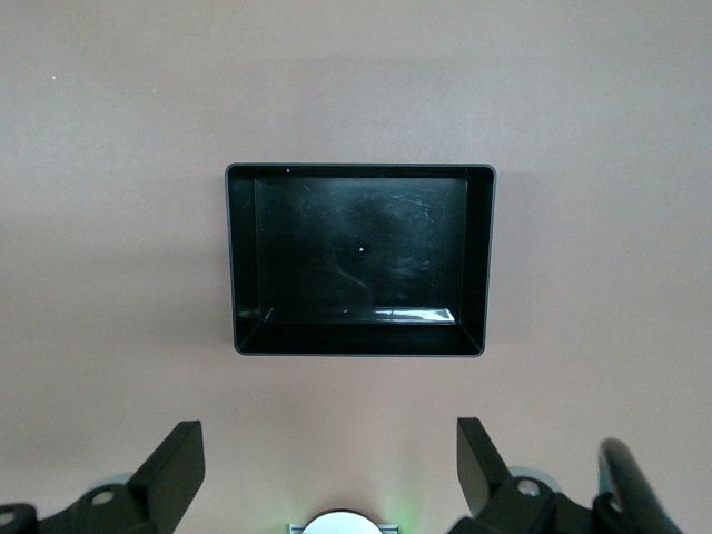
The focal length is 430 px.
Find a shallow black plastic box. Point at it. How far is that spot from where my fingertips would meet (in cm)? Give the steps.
Where the fingertips would meet: pixel (330, 425), depth ≈ 16.4 cm
Shallow black plastic box: pixel (357, 258), depth ≈ 63.3 cm
Ahead = object depth - fingertip depth = 63.3 - 16.4 = 46.9 cm
Right of the fingertips ≈ 0.9 cm
Down from the fingertips ≈ -7.5 cm
Straight-line distance = sqrt(ahead^2 + right^2 + down^2) = sqrt(46.9^2 + 0.9^2 + (-7.5)^2) = 47.5 cm
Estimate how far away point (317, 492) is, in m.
0.710
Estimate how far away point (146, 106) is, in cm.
59.6
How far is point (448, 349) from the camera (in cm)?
55.8
